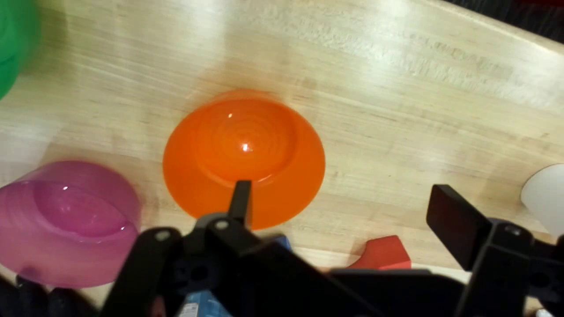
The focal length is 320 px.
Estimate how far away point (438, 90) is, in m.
0.271
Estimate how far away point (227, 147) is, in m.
0.278
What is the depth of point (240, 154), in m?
0.282
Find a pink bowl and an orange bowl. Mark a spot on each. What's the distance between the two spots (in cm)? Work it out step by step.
Pink bowl: at (71, 206), depth ≈ 28.5 cm
Orange bowl: at (243, 139), depth ≈ 27.4 cm
Gap in the image plane ≈ 16.3 cm
Depth gap = 28.5 - 27.4 = 1.1 cm
Total distance = sqrt(gap in the image plane^2 + depth gap^2) = sqrt(16.3^2 + 1.1^2) = 16.3 cm
